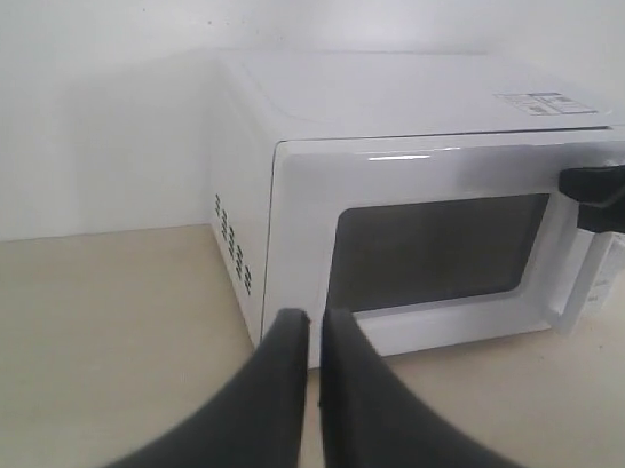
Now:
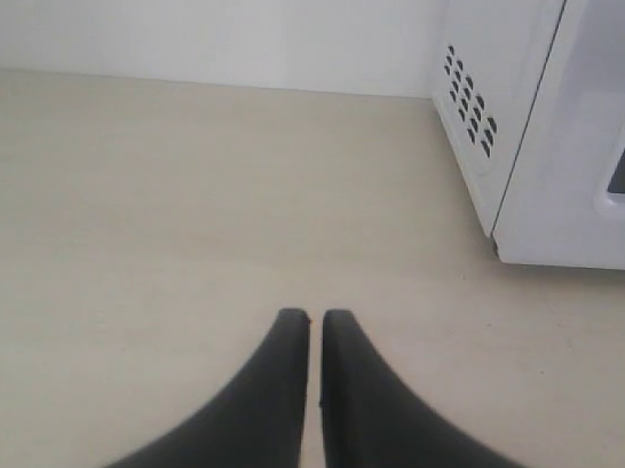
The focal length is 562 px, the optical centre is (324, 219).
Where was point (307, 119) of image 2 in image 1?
[105, 262]
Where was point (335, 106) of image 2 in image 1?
[130, 244]
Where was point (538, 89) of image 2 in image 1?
[267, 262]
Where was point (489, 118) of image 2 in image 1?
[246, 266]
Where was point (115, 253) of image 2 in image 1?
out of view
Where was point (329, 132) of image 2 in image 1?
[126, 272]
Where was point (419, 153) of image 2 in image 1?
[205, 280]
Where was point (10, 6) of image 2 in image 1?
out of view
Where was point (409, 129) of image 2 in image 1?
[195, 257]
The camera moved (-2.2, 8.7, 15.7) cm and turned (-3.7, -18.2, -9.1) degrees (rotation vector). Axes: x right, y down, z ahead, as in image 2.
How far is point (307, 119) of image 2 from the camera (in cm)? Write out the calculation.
Same point in image 1: (105, 262)
Lens distortion: small
Corrected for the turn = (105, 262) rotated by (3.7, 18.2, 9.1) degrees = (292, 205)
Parallax in y = 205 − 119 = 86 px
Pixels from centre = 205 − 219 = -14 px
Depth = (focal length × move down − pixels from centre × move ahead) / parallax = (562 × 8.7 − (-14) × 15.7) / 86 = (4889.4 − (-219.8)) / 86 = 5109.2 / 86 = 59.4 cm
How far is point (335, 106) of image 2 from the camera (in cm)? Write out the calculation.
Same point in image 1: (130, 244)
Lens distortion: small
Corrected for the turn = (130, 244) rotated by (3.7, 18.2, 9.1) degrees = (316, 192)
Parallax in y = 192 − 106 = 86 px
Pixels from centre = 192 − 219 = -27 px
Depth = (focal length × move down − pixels from centre × move ahead) / parallax = (562 × 8.7 − (-27) × 15.7) / 86 = (4889.4 − (-423.9)) / 86 = 5313.3 / 86 = 61.8 cm
